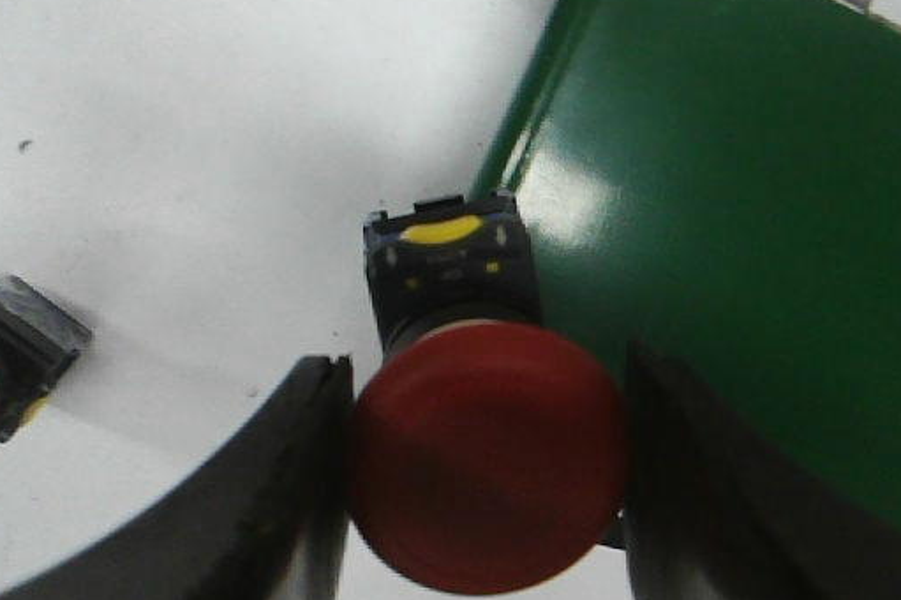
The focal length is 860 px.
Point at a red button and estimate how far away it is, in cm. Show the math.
Position in the image: (489, 433)
Endpoints: (349, 458), (626, 458)
Apparent size = 626 - 349 = 277 px
Physical size ≈ 3.6 cm
Depth = focal length · physical size / apparent size = 860 · 3.6 / 277 = 11.2 cm
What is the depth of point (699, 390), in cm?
10.9
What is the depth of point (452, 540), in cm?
11.1
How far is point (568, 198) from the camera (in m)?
0.24
